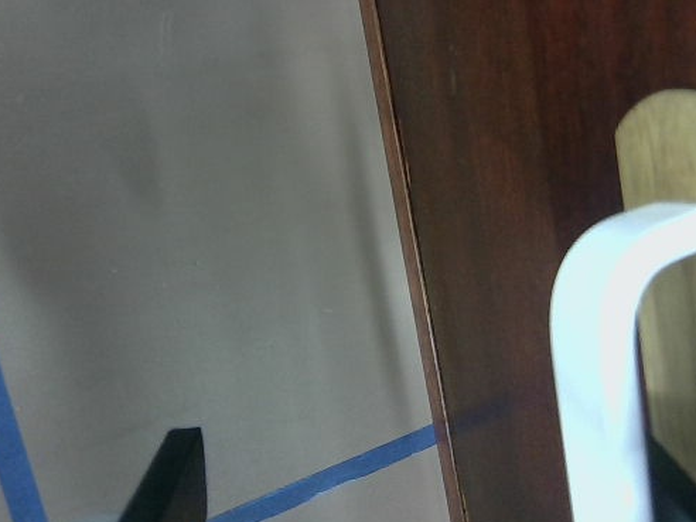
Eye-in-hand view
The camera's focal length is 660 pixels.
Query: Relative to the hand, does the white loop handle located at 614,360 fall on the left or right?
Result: Should be right.
